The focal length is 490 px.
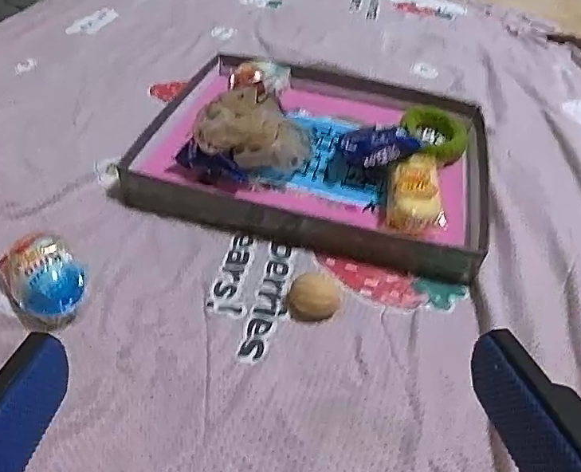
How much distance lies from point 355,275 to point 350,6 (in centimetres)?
55.0

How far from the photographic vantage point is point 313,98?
20.88 inches

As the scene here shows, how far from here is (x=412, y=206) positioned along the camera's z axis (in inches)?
14.79

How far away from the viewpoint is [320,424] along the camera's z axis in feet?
0.870

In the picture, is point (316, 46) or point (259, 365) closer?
point (259, 365)

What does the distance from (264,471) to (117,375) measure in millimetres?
107

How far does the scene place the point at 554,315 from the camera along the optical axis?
0.332 meters

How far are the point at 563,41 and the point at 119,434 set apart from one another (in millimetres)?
870

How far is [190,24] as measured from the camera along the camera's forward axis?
2.109 feet

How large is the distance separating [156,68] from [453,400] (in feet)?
1.602

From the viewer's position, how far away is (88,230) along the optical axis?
370 millimetres

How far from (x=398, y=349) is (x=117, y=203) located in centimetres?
25.8

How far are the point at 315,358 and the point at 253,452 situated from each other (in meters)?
0.075

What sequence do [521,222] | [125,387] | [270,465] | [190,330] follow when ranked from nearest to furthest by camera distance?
[270,465] < [125,387] < [190,330] < [521,222]

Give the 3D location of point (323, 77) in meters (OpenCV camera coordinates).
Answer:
(0.037, -0.176, 0.528)

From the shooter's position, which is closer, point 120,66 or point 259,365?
point 259,365

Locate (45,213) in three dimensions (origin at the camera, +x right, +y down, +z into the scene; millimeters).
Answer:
(-204, -16, 373)

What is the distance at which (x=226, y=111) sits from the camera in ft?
1.359

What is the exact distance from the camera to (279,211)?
0.368m

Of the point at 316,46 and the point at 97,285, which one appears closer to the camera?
the point at 97,285

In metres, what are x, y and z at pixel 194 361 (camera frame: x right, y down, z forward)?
(-0.059, 0.079, 0.294)

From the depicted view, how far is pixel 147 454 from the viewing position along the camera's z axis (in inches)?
9.59

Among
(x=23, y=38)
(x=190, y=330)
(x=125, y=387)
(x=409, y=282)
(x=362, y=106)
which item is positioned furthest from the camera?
(x=23, y=38)
